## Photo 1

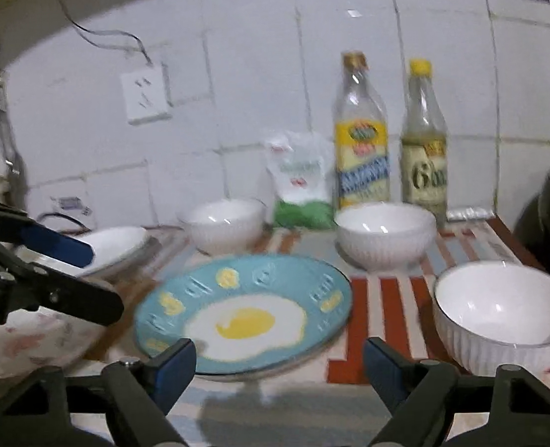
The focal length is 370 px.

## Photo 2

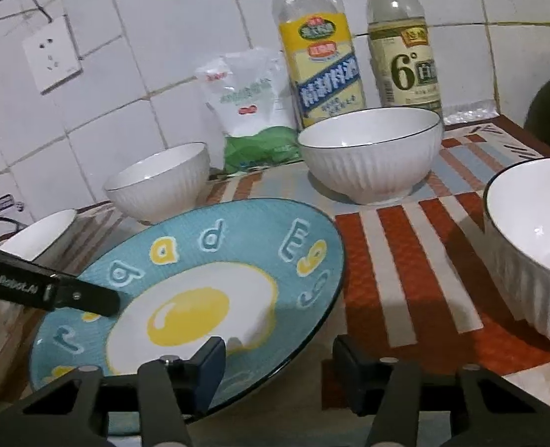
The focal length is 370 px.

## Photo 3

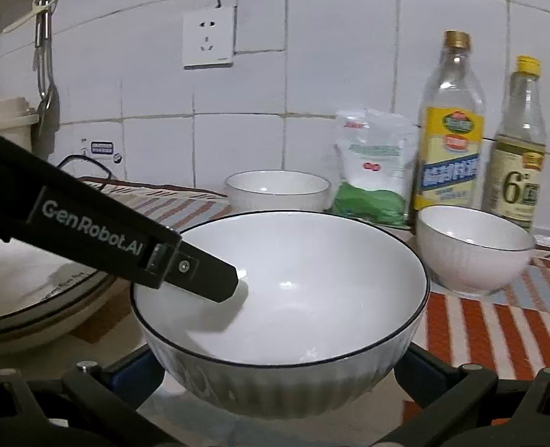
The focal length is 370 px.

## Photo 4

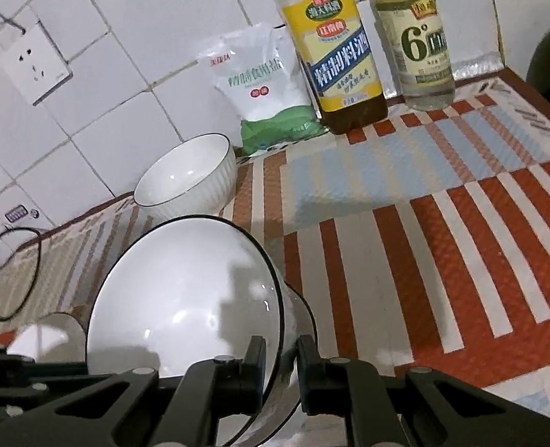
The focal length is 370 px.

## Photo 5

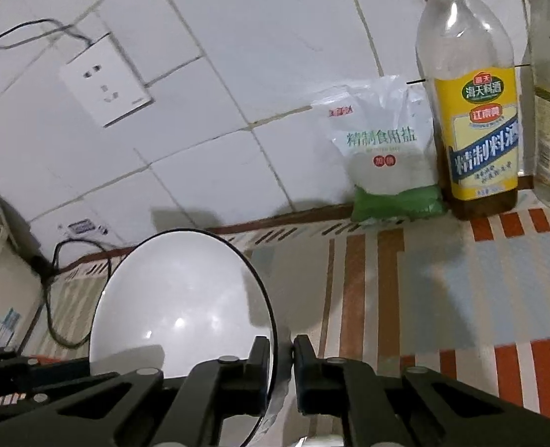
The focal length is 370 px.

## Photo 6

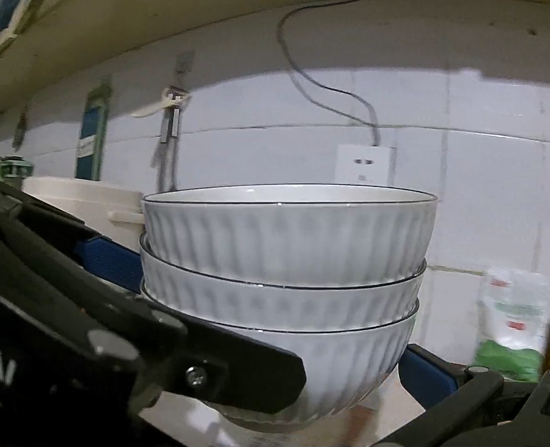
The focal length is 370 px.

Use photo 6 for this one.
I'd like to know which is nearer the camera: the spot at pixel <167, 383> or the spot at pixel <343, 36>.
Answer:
The spot at pixel <167, 383> is closer.
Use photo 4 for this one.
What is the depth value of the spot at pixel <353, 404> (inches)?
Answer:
Looks like 2.8 inches.
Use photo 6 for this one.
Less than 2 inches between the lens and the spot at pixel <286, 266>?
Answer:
No
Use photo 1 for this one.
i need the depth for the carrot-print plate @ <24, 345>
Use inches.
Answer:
The camera is 13.1 inches from the carrot-print plate @ <24, 345>.
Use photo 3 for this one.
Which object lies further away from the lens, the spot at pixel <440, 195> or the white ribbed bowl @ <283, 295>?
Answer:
The spot at pixel <440, 195>, I'd say.
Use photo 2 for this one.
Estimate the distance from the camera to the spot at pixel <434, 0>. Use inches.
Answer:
About 14.4 inches.
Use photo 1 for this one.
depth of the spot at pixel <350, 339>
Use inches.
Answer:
The depth is 11.9 inches.
